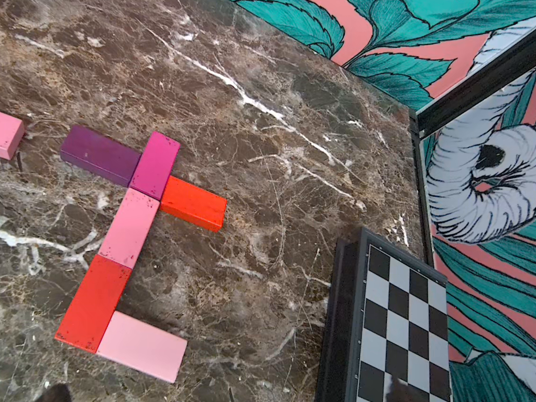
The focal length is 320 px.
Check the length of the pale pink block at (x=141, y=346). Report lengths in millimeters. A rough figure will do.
60

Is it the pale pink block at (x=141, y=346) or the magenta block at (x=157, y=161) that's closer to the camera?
pale pink block

